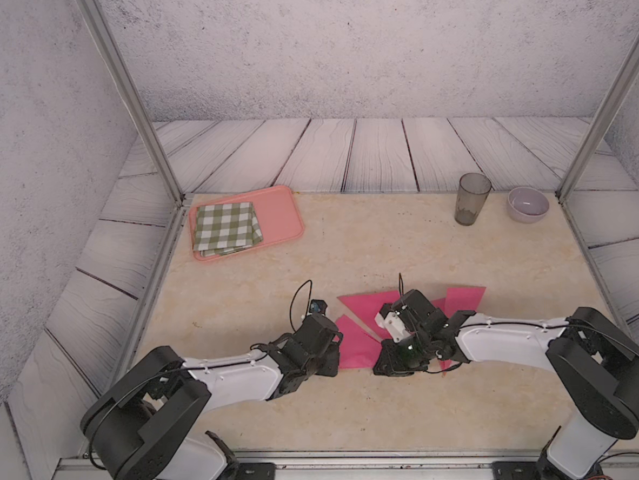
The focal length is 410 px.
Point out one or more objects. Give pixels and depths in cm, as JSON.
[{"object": "lilac bowl", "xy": [525, 204], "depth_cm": 116.5}, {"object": "green checkered cloth", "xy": [219, 230], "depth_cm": 113.9}, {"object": "grey translucent cup", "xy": [473, 191], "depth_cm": 107.0}, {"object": "pink plastic tray", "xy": [279, 209], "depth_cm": 120.6}]
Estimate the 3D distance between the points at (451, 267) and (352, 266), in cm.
25.8
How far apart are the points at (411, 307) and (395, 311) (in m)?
0.038
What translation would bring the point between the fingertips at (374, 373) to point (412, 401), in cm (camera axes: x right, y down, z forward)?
7.7, 5.2, -1.9
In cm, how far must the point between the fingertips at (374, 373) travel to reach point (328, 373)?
11.3
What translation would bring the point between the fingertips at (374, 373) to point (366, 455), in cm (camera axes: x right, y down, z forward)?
-2.1, 13.9, -6.6
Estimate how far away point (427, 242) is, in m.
1.129
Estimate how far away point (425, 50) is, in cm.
94.8
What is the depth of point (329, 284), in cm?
103.6
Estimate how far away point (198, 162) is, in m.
1.188
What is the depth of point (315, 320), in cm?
72.2
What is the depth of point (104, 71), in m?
0.931
